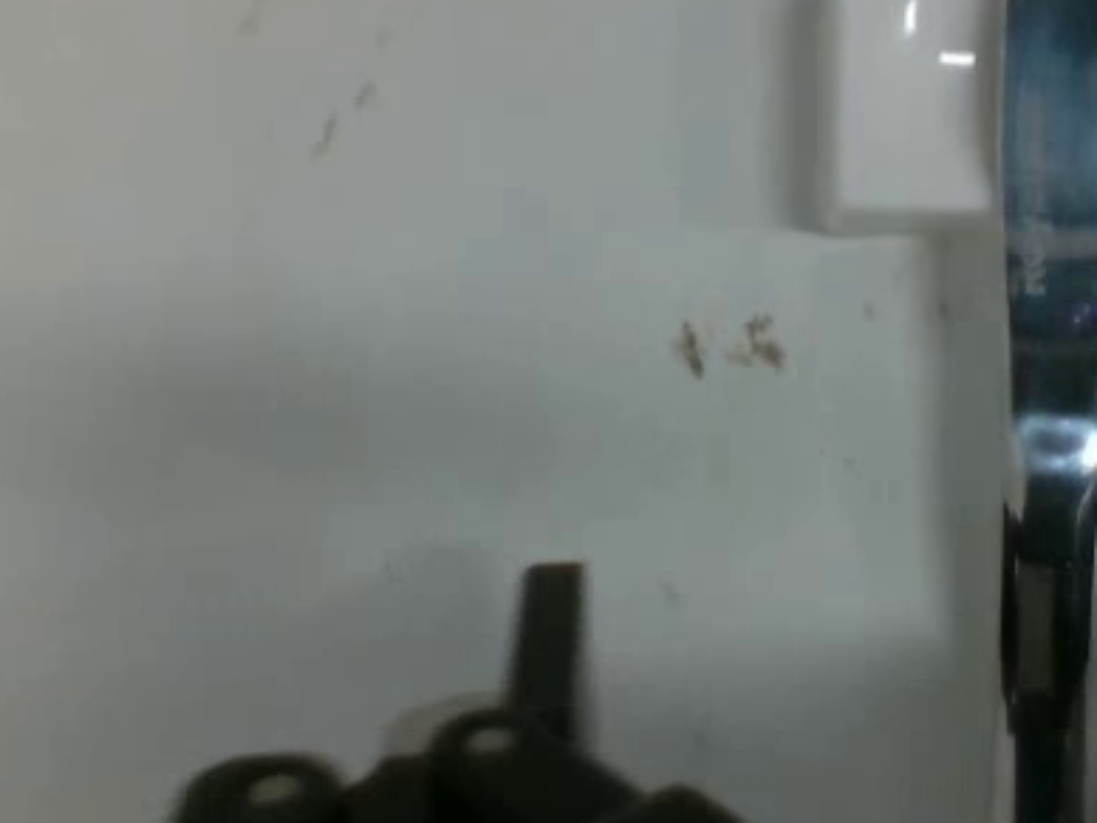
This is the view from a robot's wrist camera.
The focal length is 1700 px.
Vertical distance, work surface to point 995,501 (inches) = 0.0
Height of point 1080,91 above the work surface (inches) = 0.7
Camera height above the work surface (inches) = 8.8
